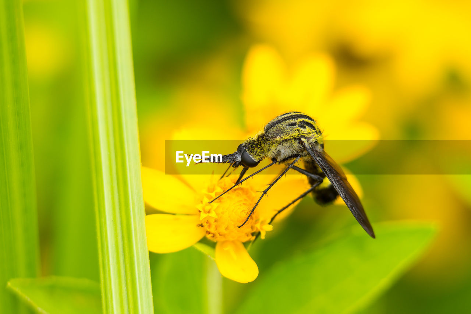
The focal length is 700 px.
Q: Which one is deeper in the image, the point at <165, 117> or the point at <10, 87>?
(A) the point at <10, 87>
(B) the point at <165, 117>
A: B
Q: What's the distance from my viewpoint to the bee fly?
(A) 5 cm
(B) 3 cm
A: A
Q: Is the point at <406, 125> less than 10 cm away from where the picture was taken?
(A) Yes
(B) No
A: A
Q: What's the range from the camera to the point at <56, 176>?
(A) 6 cm
(B) 13 cm
A: A
Q: How much distance lies between the point at <165, 117> and the bee fly at <290, 151>, point to point? [cm]
A: 2 cm.
Q: Between the point at <406, 125> and the point at <10, 87>, what's the distance?
(A) 2 cm
(B) 7 cm
(C) 4 cm
A: C
